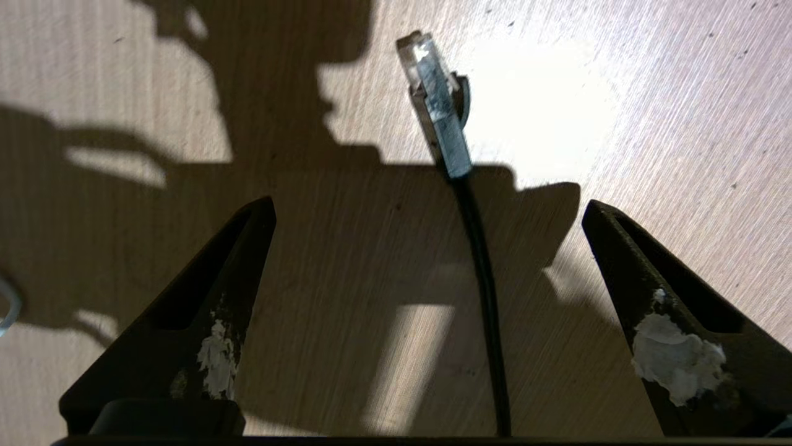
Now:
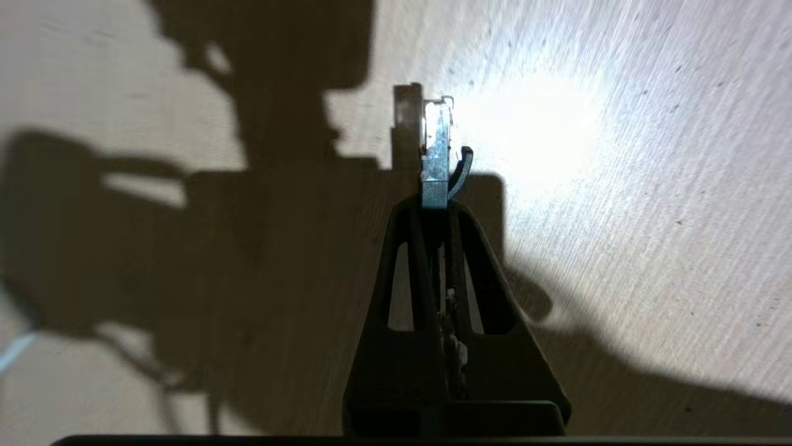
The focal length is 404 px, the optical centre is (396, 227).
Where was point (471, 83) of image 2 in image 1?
[511, 25]
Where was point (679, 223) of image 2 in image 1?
[734, 187]
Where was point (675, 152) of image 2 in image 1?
[737, 106]
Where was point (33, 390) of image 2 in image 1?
[20, 375]
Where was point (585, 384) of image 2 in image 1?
[616, 360]
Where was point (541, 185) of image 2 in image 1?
[583, 145]
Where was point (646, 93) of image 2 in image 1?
[712, 35]
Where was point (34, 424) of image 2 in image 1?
[25, 409]
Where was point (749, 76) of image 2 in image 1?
out of view
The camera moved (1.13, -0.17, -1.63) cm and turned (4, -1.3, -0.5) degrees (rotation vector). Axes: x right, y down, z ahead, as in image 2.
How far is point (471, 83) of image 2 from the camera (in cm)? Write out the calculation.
Same point in image 1: (511, 25)
Lens distortion: small
Without the rotation = (511, 25) rotated by (-4, 1.3, 0.5) degrees = (519, 59)
Parallax in x = 519 − 471 = 48 px
Pixels from centre = 519 − 396 = 123 px
Depth = (focal length × move right − pixels from centre × move ahead) ÷ parallax = (404 × 1.13 − 123 × (-1.63)) ÷ 48 = (456.52 − (-200.49)) ÷ 48 = 657.01 ÷ 48 = 13.7 cm
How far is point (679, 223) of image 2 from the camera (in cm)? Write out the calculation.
Same point in image 1: (734, 187)
Lens distortion: small
Without the rotation = (734, 187) rotated by (-4, 1.3, 0.5) degrees = (749, 218)
Parallax in x = 749 − 679 = 70 px
Pixels from centre = 749 − 396 = 353 px
Depth = (focal length × move right − pixels from centre × move ahead) ÷ parallax = (404 × 1.13 − 353 × (-1.63)) ÷ 70 = (456.52 − (-575.39)) ÷ 70 = 1031.91 ÷ 70 = 14.7 cm
